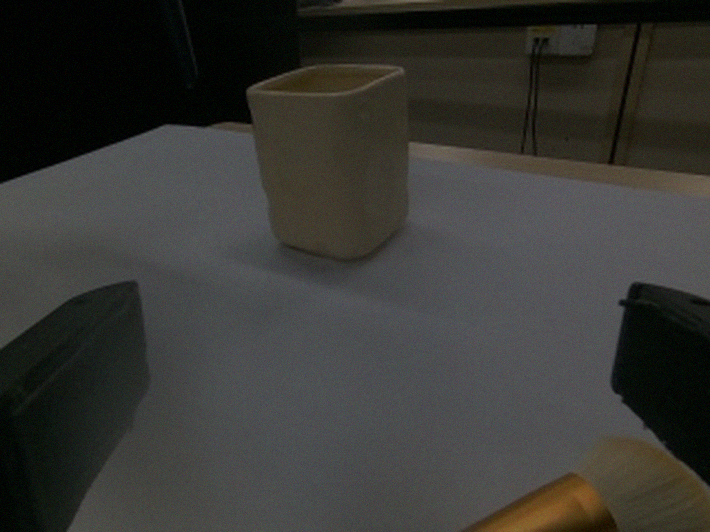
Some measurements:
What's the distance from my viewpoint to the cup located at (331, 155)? 0.274 m
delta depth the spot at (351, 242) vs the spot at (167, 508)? 0.128 m
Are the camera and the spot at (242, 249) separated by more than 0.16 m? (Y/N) Y
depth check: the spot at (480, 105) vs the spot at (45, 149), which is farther the spot at (480, 105)
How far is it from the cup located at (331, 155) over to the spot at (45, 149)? 1.020 m
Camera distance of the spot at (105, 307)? 0.076 m
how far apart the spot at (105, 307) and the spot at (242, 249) 0.273 m
